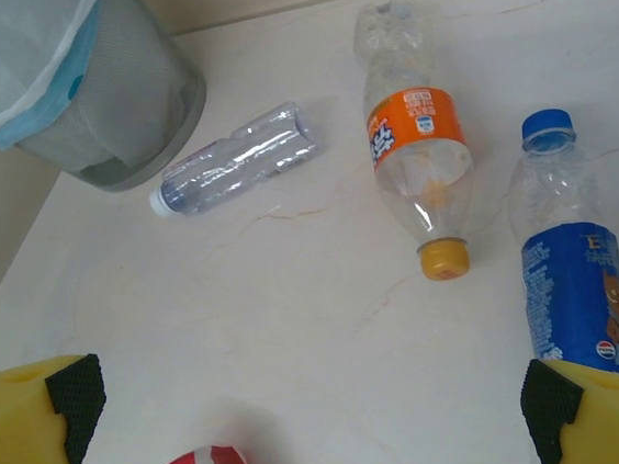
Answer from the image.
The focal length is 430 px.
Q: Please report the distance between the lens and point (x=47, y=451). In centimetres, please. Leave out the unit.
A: 8
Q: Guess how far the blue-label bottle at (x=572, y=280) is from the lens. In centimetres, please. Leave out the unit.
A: 22
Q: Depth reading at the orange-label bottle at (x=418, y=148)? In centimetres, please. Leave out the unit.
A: 29
